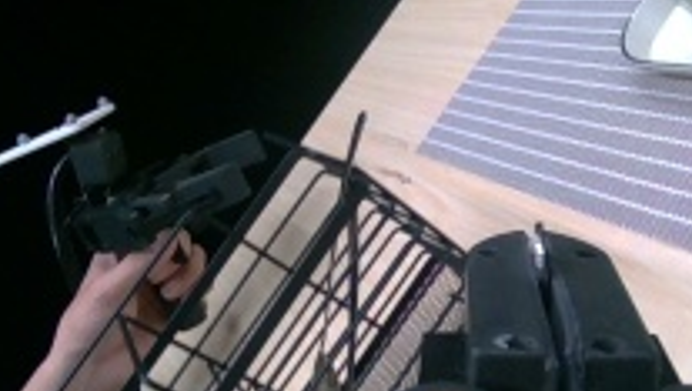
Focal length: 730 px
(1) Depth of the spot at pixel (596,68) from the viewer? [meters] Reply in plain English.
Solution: Seen from the camera, the spot at pixel (596,68) lies at a depth of 0.419 m.
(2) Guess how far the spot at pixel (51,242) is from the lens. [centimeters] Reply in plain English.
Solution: Measured from the camera, the spot at pixel (51,242) is 121.1 cm away.
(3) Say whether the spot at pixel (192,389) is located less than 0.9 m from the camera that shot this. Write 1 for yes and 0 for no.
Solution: 1
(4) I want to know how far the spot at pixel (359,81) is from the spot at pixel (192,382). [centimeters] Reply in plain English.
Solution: Measured in 3D, the distance from the spot at pixel (359,81) to the spot at pixel (192,382) is 29.4 cm.
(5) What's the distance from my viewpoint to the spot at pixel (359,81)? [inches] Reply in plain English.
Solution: Looking through the camera, the spot at pixel (359,81) is about 26.3 in away.
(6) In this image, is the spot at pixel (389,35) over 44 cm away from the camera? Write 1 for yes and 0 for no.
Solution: 1
